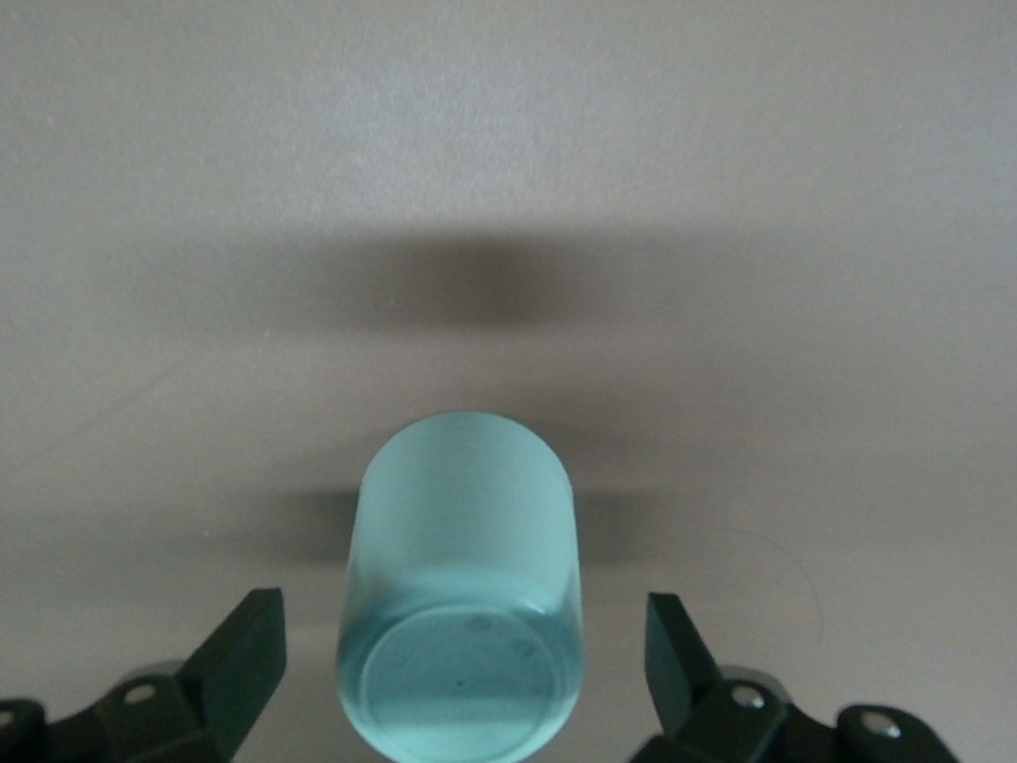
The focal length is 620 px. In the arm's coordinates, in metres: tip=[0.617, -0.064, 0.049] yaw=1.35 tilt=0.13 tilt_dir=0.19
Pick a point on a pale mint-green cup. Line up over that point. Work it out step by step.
Pale mint-green cup: pixel (463, 596)
Spot straight below the gripper: (472, 607)
Offset right in the image ~ -0.001 m
Offset up in the image ~ 0.022 m
Image right, in the arm's axes = (cos(yaw), sin(yaw)) = (cos(1.35), sin(1.35)) = (0.219, 0.976)
Image up, in the arm's axes = (-sin(yaw), cos(yaw)) = (-0.976, 0.219)
Move = offset right * image right + offset up * image up = -0.001 * (0.219, 0.976) + 0.022 * (-0.976, 0.219) = (-0.022, 0.004) m
Goal = tip + move = (0.617, -0.064) + (-0.022, 0.004) = (0.595, -0.060) m
Distance to move = sqrt((-0.022)**2 + 0.004**2) = 0.022 m
Lined up before the move (within 0.02 m)? 0.022 >= 0.02, so no
